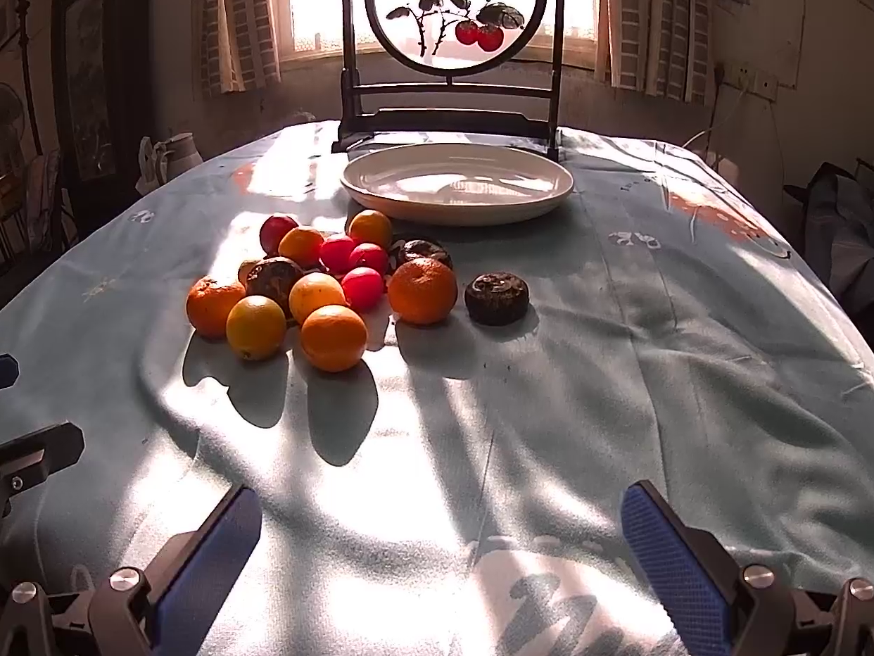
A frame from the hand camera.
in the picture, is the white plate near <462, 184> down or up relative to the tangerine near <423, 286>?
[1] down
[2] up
2
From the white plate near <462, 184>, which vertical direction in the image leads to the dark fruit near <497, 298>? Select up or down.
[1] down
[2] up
1
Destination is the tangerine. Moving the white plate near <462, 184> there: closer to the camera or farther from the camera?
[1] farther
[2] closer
2
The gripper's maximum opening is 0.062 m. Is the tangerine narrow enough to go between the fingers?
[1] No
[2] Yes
2
